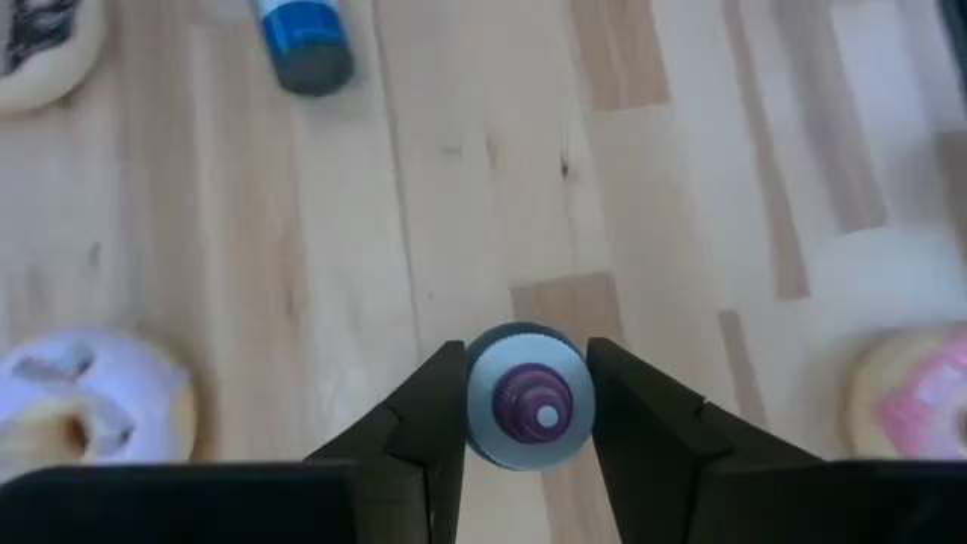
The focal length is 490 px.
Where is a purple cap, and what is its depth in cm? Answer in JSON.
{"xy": [532, 393], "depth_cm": 9.1}
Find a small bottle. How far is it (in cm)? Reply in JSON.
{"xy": [307, 43], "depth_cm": 19.6}
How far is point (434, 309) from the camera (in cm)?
21.7
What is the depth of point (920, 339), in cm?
19.7
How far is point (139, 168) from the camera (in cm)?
22.2
